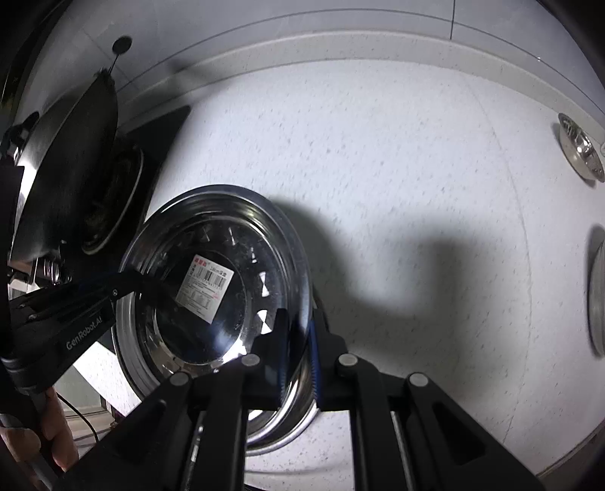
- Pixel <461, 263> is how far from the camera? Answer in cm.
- ~16.2 centimeters
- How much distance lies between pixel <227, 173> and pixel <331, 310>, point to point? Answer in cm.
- ~17.5 centimeters
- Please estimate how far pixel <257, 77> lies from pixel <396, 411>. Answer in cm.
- ~40.7 centimeters
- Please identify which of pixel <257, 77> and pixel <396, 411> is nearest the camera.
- pixel <396, 411>
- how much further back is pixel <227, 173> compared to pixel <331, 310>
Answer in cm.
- ~5.5 centimeters
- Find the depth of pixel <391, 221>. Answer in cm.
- ~18.2 centimeters
